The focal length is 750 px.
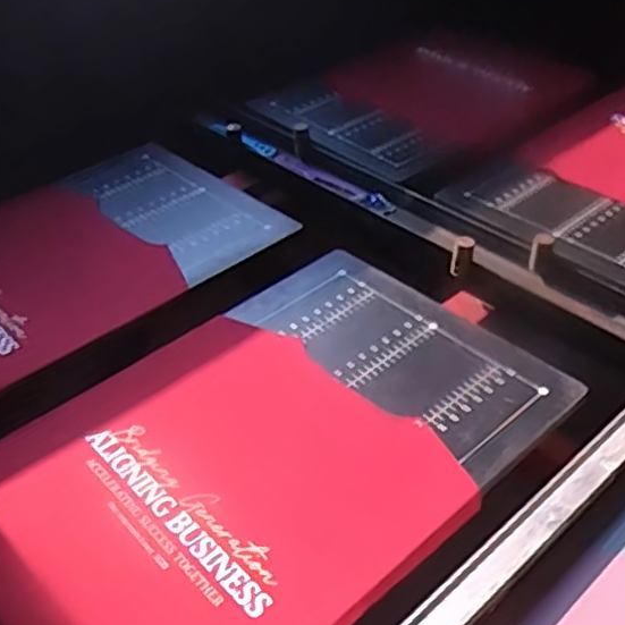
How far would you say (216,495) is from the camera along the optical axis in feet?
2.36

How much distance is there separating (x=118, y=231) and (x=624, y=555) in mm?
759

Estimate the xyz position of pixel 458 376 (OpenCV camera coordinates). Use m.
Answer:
(0.164, 0.073, 0.833)

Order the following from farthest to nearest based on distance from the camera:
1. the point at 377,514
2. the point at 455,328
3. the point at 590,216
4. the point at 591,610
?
1. the point at 590,216
2. the point at 455,328
3. the point at 377,514
4. the point at 591,610

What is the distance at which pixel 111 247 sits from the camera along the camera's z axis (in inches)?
40.47

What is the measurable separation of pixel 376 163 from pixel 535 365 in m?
0.51

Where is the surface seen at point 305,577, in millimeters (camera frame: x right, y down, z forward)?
(-6, 235, 647)

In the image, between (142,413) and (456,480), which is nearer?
(456,480)

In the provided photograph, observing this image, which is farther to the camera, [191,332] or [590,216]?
[590,216]

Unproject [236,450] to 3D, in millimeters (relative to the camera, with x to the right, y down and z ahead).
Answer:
(-78, 144, 763)

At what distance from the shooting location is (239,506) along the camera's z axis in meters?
0.71

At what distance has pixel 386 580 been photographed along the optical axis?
644 mm

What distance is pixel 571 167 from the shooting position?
1.15m

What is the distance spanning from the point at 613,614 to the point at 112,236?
2.548 ft

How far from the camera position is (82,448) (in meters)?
0.77

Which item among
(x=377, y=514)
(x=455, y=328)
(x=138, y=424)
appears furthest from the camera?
(x=455, y=328)

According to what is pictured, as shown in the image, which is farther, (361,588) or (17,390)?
(17,390)

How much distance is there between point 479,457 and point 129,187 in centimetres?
71.5

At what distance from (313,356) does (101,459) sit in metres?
0.27

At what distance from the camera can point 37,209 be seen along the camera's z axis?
1.08m

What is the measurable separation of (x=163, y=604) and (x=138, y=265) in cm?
48.7

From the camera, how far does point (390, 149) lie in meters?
1.26

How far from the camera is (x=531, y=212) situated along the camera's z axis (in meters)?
1.10
